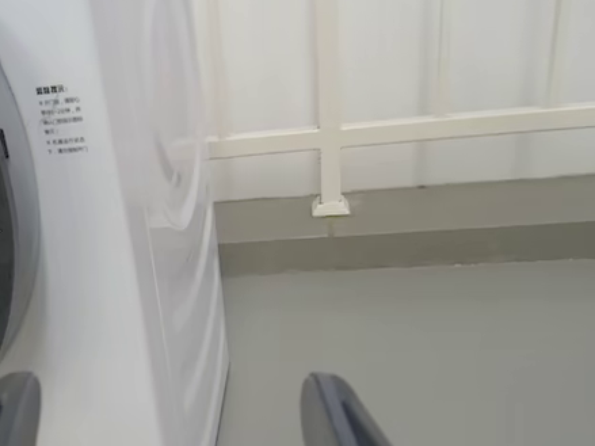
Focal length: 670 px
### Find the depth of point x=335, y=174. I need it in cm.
~126 centimeters

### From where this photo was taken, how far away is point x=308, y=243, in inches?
~48 inches

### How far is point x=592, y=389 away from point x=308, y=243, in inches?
~20 inches

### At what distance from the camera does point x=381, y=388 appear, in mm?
~905 millimeters

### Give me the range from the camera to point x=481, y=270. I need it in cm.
~123 centimeters

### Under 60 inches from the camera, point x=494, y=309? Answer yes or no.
yes

